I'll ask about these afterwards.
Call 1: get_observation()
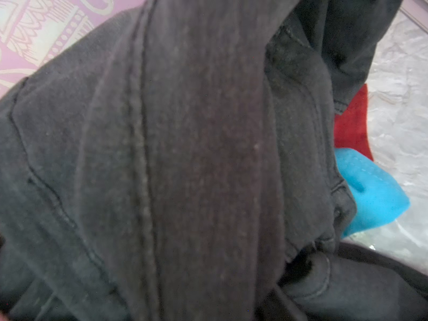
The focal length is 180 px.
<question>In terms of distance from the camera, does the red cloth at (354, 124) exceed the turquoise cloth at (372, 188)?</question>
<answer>Yes.</answer>
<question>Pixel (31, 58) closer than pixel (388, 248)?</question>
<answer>No.</answer>
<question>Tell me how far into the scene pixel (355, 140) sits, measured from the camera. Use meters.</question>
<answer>0.168m.</answer>
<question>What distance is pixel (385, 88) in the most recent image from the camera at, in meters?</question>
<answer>0.165m.</answer>
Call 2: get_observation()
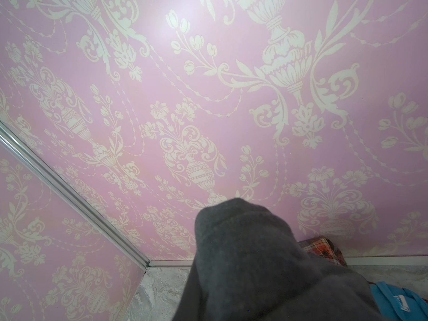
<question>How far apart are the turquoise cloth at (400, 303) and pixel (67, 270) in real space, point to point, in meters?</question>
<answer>0.990m.</answer>
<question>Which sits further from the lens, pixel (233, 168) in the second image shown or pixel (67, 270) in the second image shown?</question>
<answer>Pixel (67, 270) in the second image shown.</answer>
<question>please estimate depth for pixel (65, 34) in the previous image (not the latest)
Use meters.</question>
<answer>0.188m.</answer>
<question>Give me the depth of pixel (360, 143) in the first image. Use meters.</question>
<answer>0.167m.</answer>
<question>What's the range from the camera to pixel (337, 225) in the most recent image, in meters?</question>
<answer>0.488m.</answer>
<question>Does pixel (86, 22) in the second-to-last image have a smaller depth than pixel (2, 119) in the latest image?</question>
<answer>Yes.</answer>
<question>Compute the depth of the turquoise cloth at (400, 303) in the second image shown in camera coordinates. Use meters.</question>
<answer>0.375m.</answer>
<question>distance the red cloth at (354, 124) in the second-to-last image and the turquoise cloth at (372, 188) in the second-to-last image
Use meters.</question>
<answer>0.058m.</answer>
